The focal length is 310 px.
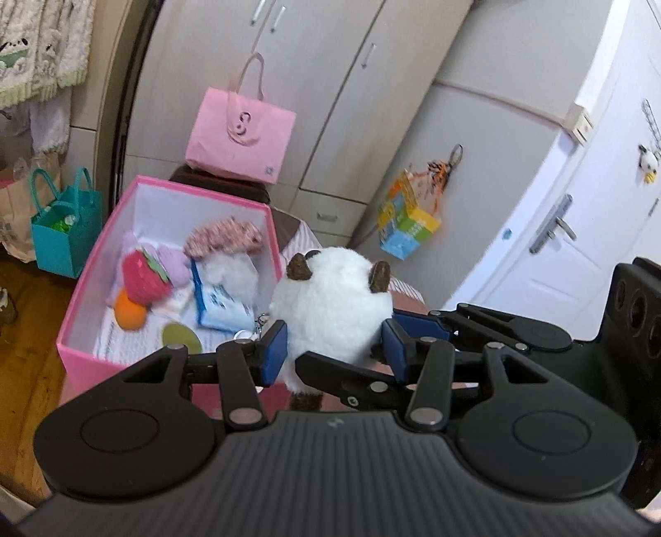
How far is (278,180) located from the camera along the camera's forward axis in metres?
1.18

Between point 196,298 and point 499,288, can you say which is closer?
point 196,298

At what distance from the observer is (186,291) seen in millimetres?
359

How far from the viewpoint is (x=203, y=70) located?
812 mm

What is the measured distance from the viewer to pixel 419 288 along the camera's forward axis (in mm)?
1009

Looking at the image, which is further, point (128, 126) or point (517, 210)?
point (128, 126)

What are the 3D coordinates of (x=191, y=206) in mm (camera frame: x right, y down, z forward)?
(-204, -69, 405)

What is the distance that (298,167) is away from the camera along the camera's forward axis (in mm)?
1168

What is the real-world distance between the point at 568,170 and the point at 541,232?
0.693ft

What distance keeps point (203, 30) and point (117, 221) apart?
0.81 m

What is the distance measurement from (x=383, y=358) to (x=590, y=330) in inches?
63.99

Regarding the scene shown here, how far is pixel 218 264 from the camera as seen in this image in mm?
357

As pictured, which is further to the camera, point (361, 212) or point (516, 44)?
point (361, 212)

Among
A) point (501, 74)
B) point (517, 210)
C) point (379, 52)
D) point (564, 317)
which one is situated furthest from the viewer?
point (564, 317)

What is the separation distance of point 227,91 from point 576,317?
180.8cm

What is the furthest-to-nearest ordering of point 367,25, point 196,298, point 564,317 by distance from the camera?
point 564,317
point 367,25
point 196,298

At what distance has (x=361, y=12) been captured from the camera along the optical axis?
0.83m

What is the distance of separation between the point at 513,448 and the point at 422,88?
1309mm

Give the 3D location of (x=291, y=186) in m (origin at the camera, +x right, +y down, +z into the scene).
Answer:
(-0.170, -0.274, 1.214)

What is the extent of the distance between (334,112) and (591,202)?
0.98 metres

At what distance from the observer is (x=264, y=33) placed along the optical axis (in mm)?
796

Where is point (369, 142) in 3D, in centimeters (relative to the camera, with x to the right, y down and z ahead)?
(14.7, -45.8, 119.2)

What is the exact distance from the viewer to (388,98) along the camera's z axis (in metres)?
1.08
